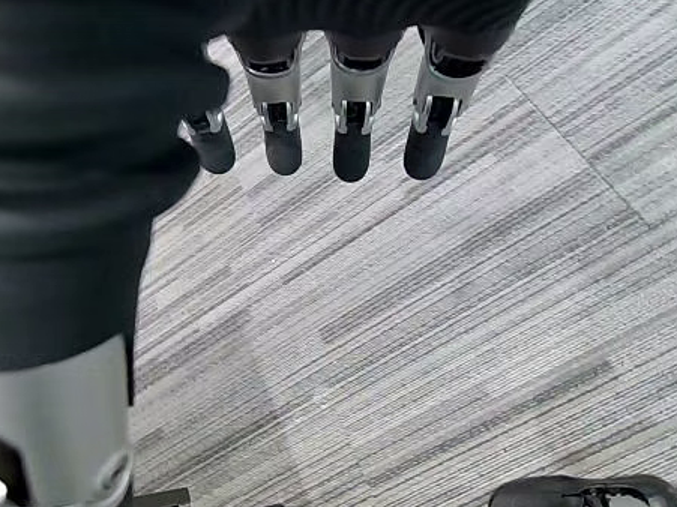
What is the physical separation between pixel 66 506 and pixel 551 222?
2.034 ft

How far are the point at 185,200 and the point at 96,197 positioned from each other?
2.797 ft

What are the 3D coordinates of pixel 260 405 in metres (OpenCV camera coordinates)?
(-0.115, 0.224, 0.681)

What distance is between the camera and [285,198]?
77.9 cm

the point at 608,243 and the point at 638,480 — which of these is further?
the point at 608,243

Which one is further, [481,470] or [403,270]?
[403,270]

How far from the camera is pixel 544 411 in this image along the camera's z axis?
54.2 cm

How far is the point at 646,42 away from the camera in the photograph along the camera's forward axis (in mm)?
639

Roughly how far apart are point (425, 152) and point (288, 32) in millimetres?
94

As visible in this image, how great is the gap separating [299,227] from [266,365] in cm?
22.1

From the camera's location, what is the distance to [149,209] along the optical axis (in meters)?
0.070

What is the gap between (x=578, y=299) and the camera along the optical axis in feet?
1.865

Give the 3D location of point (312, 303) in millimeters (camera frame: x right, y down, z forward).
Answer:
(-38, 75, 699)

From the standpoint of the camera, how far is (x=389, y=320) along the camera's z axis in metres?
0.646

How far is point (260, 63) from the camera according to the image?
5.39 inches

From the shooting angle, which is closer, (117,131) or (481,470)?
(117,131)

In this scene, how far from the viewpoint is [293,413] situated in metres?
0.656

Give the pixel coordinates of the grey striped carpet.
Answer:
(578, 258)
